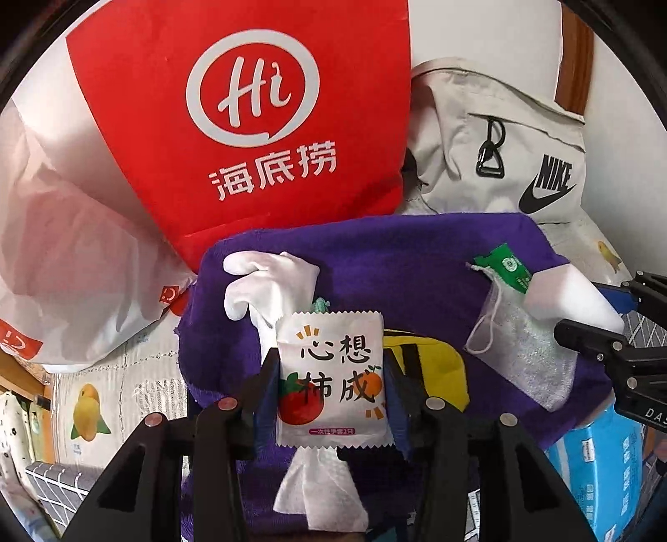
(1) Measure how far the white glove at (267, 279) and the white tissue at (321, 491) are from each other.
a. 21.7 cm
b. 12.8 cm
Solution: b
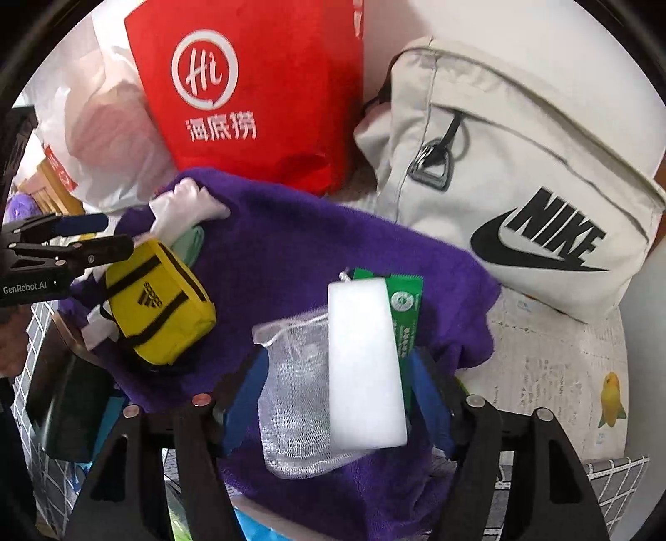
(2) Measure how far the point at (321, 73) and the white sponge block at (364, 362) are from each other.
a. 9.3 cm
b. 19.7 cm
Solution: b
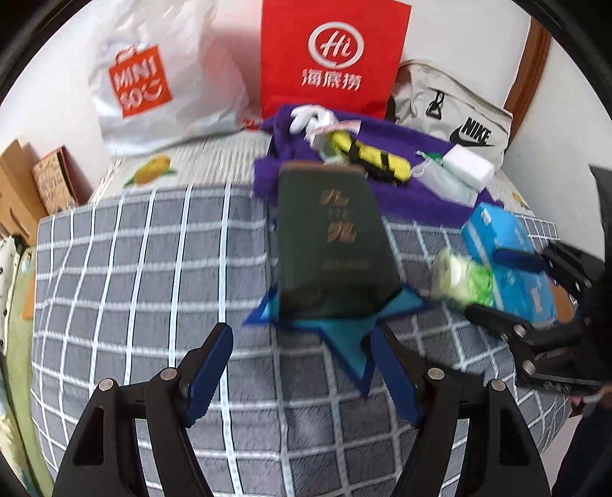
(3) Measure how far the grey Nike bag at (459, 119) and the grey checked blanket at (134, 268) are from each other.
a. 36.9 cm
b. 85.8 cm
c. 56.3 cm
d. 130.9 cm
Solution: c
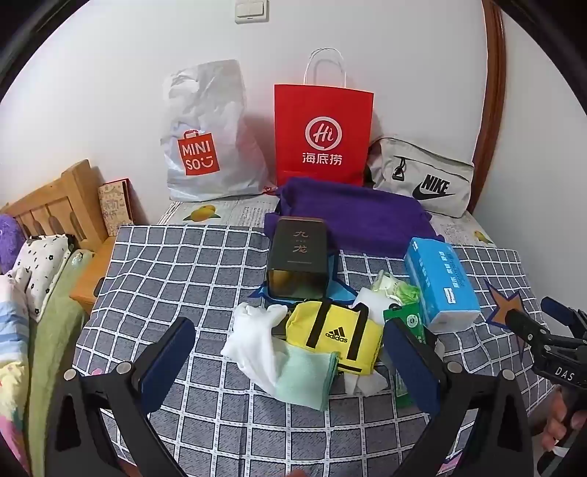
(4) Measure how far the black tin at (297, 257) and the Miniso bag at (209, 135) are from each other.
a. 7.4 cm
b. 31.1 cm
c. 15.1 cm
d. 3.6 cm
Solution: b
